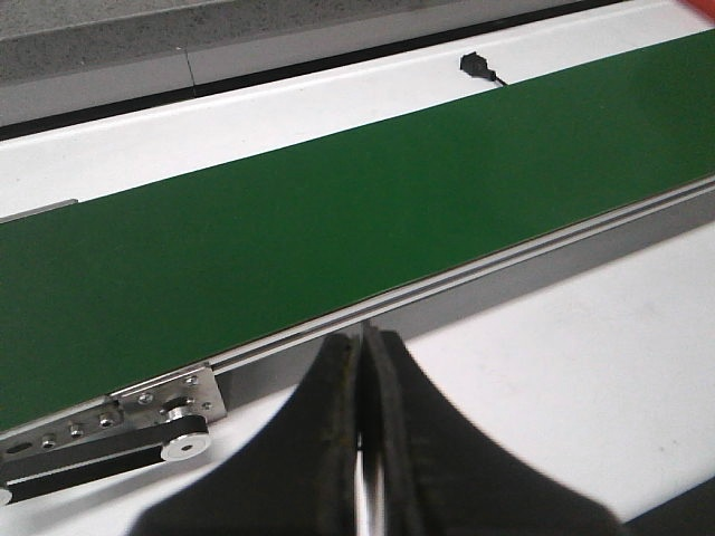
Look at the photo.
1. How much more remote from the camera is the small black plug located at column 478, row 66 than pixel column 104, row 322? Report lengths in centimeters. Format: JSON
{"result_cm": 26.1}
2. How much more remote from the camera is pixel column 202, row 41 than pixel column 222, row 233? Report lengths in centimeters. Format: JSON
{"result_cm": 15.9}
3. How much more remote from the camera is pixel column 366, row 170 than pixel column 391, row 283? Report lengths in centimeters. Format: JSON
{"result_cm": 6.2}
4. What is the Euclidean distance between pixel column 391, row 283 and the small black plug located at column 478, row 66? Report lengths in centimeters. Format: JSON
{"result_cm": 33.9}
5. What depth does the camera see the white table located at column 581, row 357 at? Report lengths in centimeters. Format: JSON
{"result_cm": 37.6}
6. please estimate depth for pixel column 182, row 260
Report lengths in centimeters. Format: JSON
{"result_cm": 34.4}
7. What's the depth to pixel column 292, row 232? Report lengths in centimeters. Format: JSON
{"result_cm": 35.8}
